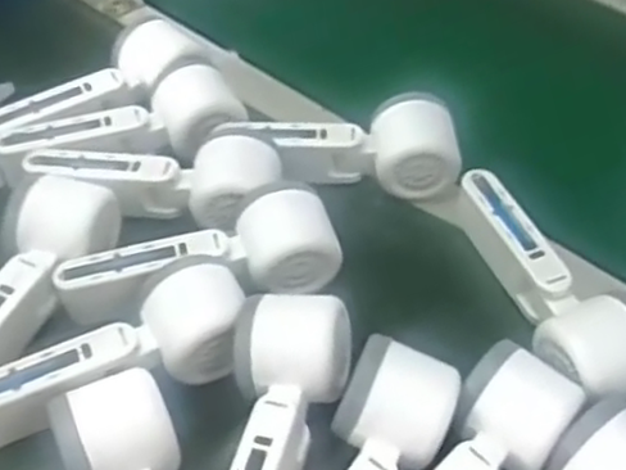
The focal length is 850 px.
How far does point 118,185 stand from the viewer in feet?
1.784

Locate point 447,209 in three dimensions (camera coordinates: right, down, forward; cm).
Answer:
(8.9, -1.7, 56.0)

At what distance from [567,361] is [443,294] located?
156mm

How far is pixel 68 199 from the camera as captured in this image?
20.08 inches

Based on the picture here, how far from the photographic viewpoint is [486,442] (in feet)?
1.396

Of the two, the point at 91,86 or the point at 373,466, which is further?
the point at 91,86

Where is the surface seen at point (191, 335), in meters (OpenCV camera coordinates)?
(-0.066, 0.055, 0.460)

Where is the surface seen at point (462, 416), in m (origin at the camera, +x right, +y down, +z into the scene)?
(0.076, 0.092, 0.428)

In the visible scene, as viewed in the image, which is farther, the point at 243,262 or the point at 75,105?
the point at 75,105

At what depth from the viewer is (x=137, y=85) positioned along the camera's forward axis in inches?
23.67

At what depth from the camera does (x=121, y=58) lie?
2.029ft

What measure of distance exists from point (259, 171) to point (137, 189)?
0.079 metres

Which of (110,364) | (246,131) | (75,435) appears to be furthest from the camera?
(246,131)

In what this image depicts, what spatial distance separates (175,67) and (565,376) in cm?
34.4

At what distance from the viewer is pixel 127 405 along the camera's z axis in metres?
0.420

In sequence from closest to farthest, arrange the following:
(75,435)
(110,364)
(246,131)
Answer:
(75,435)
(110,364)
(246,131)

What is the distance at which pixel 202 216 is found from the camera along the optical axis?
535 millimetres

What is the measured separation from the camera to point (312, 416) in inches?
17.86

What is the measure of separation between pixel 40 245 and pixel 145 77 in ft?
0.529

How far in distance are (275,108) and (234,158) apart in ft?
0.346

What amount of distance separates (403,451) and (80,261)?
215 mm

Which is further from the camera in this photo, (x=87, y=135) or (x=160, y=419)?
(x=87, y=135)

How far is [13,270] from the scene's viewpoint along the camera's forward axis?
482 mm
